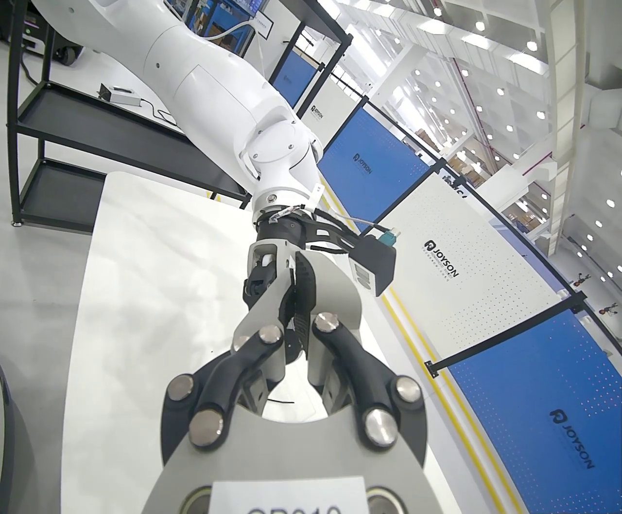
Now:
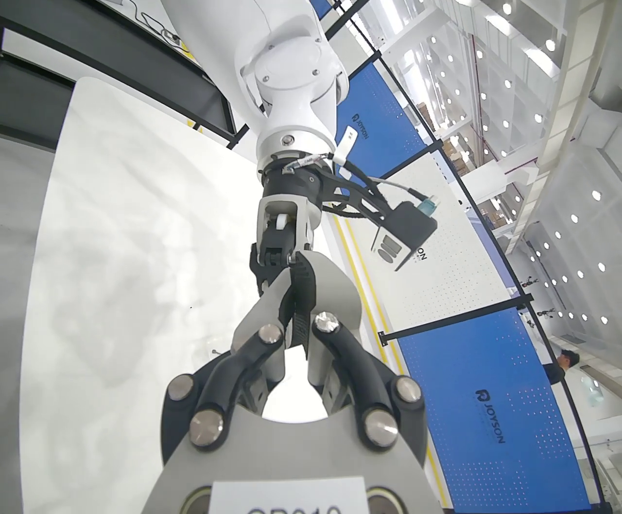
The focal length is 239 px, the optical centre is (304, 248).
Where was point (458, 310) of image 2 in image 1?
[508, 325]
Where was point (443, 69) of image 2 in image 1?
[433, 95]
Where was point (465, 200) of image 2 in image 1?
[484, 210]
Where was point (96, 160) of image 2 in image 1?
[132, 235]
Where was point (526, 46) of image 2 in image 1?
[509, 54]
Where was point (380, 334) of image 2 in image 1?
[427, 364]
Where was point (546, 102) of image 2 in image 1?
[545, 99]
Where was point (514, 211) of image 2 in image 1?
[545, 209]
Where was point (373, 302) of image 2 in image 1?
[414, 332]
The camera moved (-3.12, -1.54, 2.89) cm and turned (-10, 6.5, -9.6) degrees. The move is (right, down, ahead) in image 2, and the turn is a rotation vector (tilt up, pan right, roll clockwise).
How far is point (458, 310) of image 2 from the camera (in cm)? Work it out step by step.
Match in image 1: (508, 325)
Lens distortion: too large to triangulate
Estimated depth ≈ 145.0 cm
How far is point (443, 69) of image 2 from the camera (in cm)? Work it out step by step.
Match in image 1: (433, 95)
Lens distortion: too large to triangulate
Estimated depth ≈ 414.6 cm
